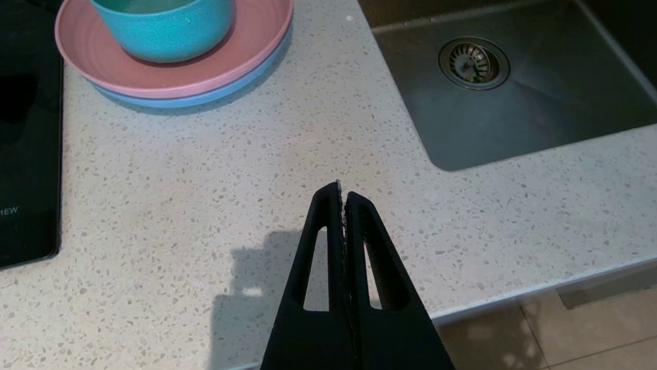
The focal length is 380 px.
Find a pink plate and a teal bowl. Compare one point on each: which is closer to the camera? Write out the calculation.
Pink plate: at (135, 77), depth ≈ 31.5 cm
Teal bowl: at (166, 31), depth ≈ 28.1 cm
Depths: 28.1 < 31.5
Closer to the camera: teal bowl
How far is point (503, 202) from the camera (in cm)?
28.2
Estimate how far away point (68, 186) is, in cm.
29.2
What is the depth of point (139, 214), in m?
0.279
